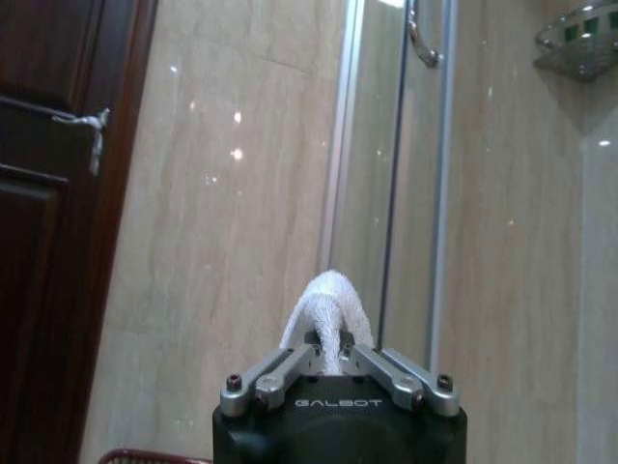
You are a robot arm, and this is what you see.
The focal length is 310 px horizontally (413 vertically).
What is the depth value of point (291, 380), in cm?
That's 14.5 centimetres.
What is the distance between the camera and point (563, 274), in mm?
Somewhere near 998 millimetres.
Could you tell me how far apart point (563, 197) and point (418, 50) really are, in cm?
Roughly 87.0 centimetres in a straight line.
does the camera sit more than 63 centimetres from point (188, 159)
yes
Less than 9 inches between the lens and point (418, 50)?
no
